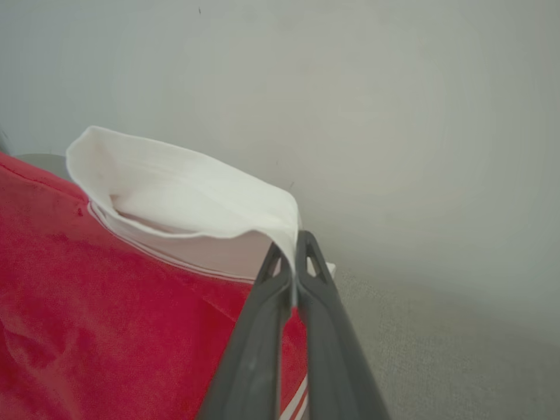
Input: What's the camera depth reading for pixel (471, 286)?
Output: 16.9 inches
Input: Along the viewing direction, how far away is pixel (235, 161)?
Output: 21.2 inches
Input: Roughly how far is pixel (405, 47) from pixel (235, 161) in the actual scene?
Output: 13.0 inches
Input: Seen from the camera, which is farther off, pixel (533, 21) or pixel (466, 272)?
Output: pixel (466, 272)
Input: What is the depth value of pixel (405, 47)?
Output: 13.1 inches
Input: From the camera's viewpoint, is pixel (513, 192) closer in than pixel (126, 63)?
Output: yes
